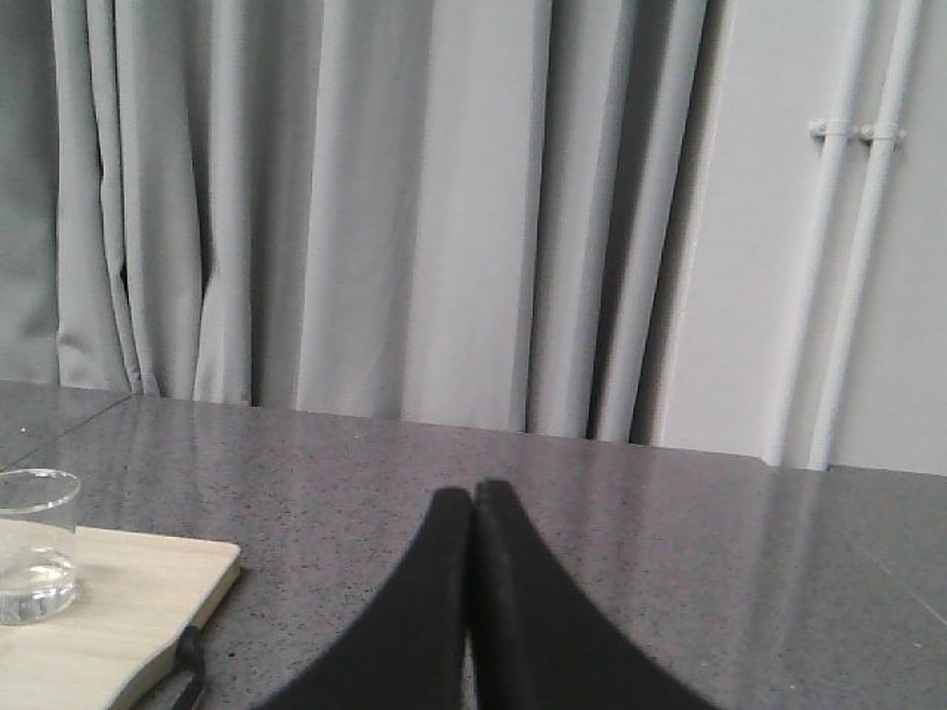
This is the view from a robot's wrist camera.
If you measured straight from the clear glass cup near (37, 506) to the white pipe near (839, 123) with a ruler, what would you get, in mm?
Best guess: 735 millimetres.
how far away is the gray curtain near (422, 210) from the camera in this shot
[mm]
The depth is 777 millimetres.
